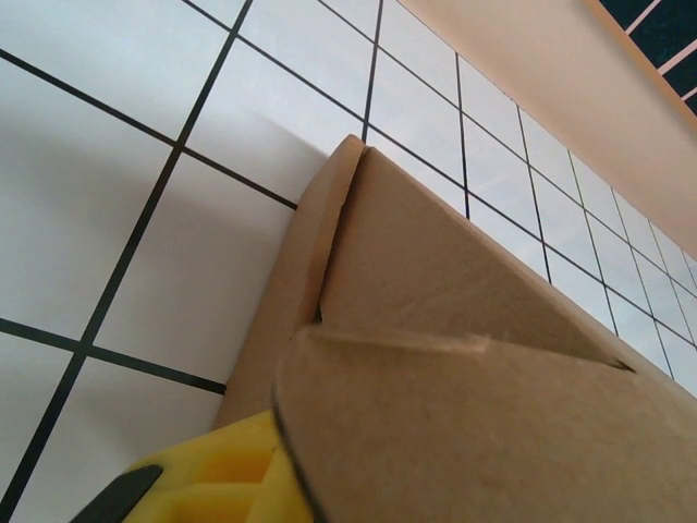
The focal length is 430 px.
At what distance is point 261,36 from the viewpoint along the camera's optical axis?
269 mm

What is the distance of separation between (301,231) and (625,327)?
373 mm

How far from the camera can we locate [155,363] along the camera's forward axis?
15.4cm

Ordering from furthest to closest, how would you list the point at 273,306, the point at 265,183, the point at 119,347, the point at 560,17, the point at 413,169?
1. the point at 560,17
2. the point at 413,169
3. the point at 265,183
4. the point at 273,306
5. the point at 119,347

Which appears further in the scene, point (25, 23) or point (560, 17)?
point (560, 17)

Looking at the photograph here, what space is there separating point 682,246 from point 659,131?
0.881 ft

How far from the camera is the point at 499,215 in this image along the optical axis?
35.5cm

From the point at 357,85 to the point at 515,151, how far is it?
20.2cm

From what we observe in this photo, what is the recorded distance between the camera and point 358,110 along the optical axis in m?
0.30

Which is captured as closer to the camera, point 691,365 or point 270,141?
point 270,141

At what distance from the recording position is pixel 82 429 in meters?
0.13

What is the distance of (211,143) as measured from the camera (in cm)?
21.1

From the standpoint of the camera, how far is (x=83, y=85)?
18.3 cm

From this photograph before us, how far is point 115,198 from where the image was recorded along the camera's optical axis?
0.17 meters

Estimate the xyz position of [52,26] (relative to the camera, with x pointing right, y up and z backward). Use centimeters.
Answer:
(-12.8, 10.3, -18.6)

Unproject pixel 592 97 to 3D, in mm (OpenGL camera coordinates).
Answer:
(299, 202, -517)

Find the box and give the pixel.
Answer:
(457, 327)

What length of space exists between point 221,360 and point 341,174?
3.74 inches
